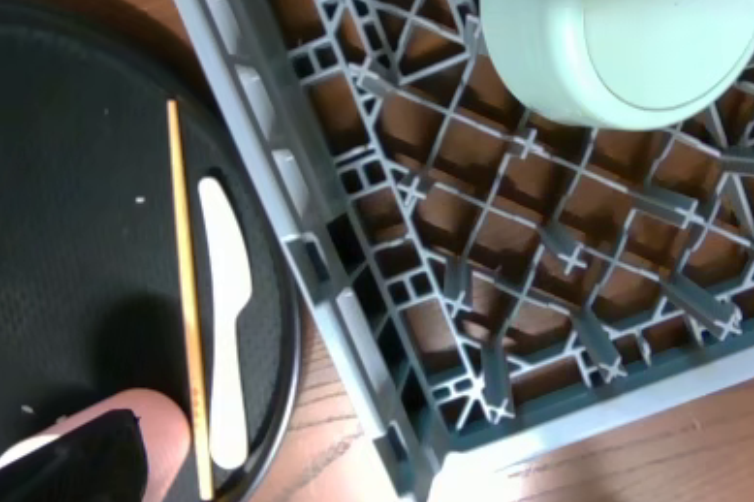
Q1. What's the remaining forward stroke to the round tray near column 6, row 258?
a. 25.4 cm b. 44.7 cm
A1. a

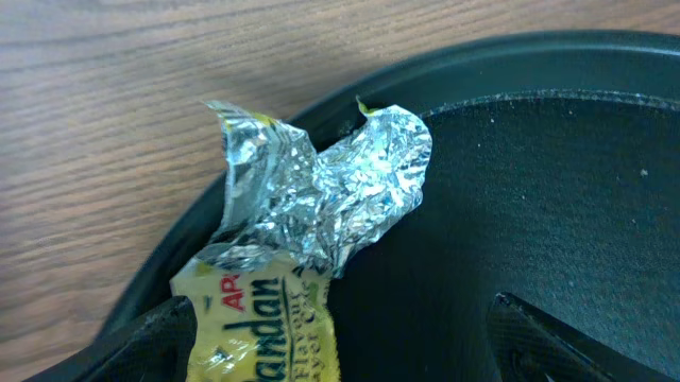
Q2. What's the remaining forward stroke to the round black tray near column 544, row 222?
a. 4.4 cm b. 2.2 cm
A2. a

